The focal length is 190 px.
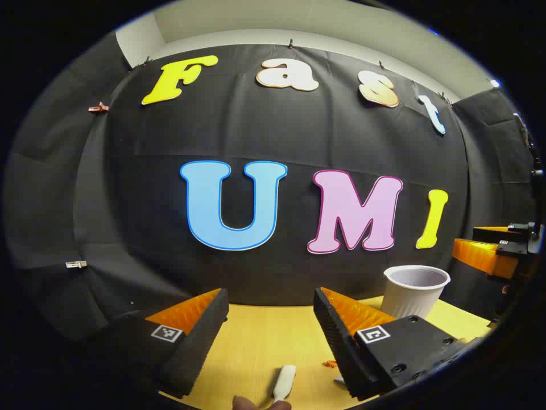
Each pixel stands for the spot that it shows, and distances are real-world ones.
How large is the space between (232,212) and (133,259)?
0.472m

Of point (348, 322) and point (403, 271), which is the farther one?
point (403, 271)

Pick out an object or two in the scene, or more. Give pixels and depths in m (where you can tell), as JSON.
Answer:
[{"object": "yellow table", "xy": [258, 341], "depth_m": 0.420}, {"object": "tiny orange scrap", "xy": [329, 363]}, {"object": "slim white handle", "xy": [284, 381]}]

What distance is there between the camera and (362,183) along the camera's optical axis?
0.559 meters

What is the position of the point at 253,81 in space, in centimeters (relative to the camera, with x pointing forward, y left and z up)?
(51.9, 6.8, 51.6)

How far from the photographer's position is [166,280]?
0.556 meters

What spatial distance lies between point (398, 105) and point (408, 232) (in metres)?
0.652

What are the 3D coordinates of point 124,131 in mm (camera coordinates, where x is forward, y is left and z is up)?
(480, 584, 337)

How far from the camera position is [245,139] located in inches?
20.73

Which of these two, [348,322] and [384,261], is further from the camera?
[384,261]

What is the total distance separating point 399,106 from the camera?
1.869 ft

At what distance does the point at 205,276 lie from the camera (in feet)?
1.862

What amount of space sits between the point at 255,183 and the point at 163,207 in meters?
0.321

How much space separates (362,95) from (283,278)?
0.865 meters

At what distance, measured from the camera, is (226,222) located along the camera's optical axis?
54.0 cm

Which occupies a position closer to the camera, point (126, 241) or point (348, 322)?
point (348, 322)

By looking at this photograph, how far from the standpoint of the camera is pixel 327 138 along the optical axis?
54.6 centimetres

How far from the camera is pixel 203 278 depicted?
56.8 cm
